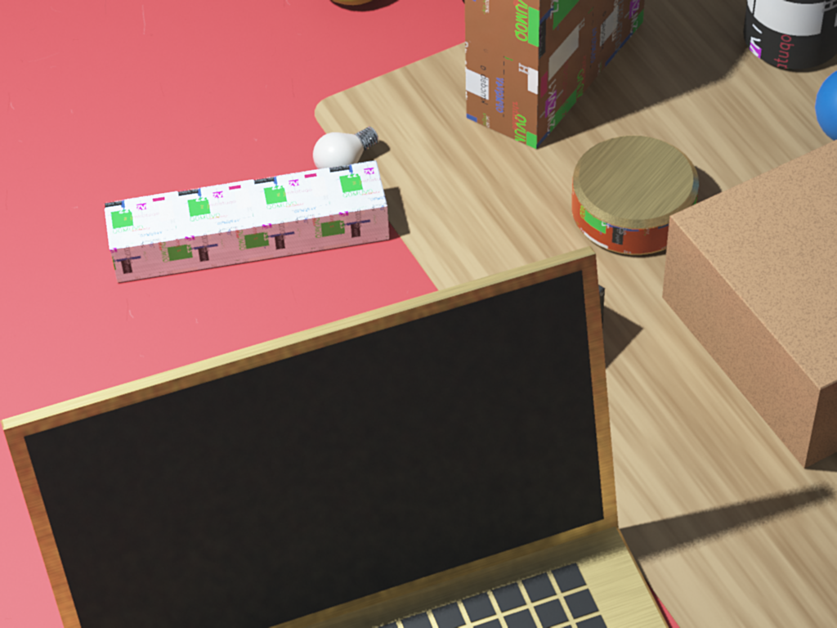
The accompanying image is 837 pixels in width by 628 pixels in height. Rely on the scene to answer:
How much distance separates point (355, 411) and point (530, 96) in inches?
14.60

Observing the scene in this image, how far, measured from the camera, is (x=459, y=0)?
157.9cm

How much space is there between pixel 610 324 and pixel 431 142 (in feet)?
0.67

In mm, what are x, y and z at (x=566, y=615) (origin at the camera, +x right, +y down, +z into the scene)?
(87, 176, 1228)

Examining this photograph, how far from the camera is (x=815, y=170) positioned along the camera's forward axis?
53.00 inches

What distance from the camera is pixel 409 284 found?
140.6 centimetres

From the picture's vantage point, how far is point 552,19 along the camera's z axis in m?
1.40

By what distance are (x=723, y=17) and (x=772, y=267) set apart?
0.32m

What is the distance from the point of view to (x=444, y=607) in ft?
4.04

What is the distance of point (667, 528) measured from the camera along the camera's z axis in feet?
4.19

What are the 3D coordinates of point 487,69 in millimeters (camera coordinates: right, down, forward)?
(48, -169, 1448)

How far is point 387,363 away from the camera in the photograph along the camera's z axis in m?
1.14

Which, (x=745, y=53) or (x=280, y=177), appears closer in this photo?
(x=280, y=177)

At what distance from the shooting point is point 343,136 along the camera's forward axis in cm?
145.0

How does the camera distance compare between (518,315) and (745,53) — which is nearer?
(518,315)

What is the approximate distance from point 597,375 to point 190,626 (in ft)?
0.90

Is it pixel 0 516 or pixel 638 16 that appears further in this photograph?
pixel 638 16
